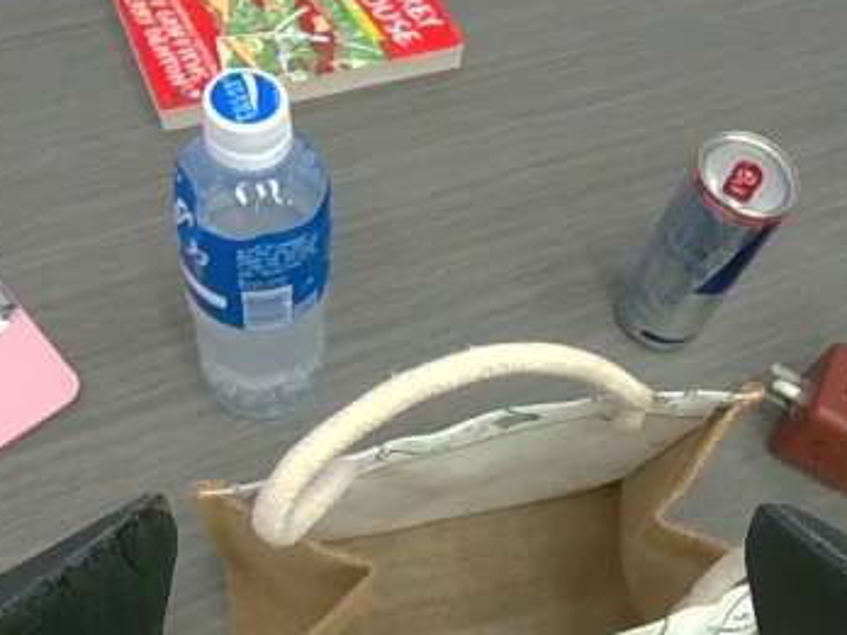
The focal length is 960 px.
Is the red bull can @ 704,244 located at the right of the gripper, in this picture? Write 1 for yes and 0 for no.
1
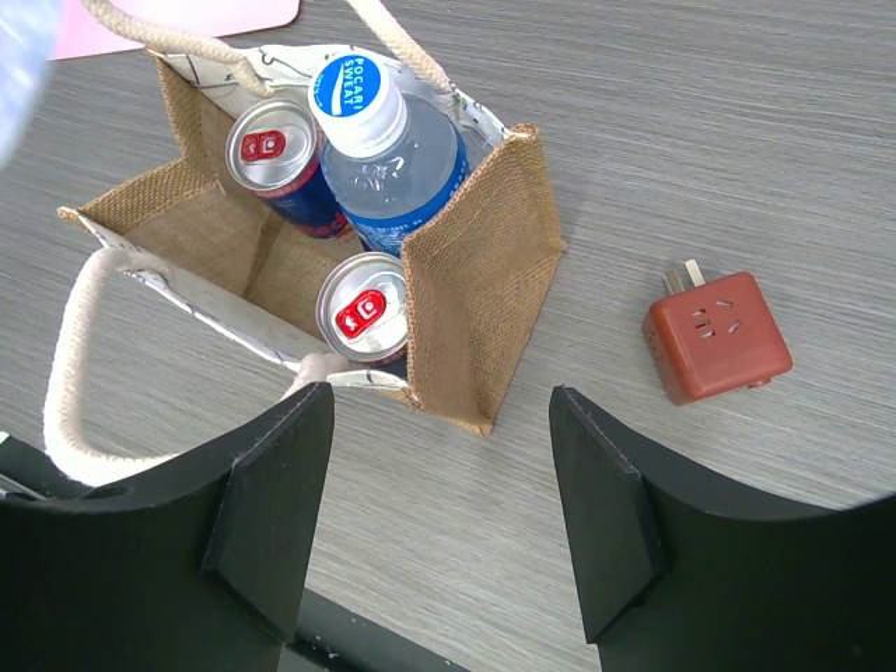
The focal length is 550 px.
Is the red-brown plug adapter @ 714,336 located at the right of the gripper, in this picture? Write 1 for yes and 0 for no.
1
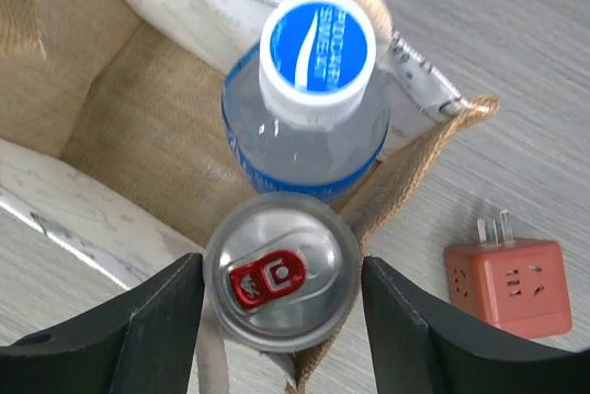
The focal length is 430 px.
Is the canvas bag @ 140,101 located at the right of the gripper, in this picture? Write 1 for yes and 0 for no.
0
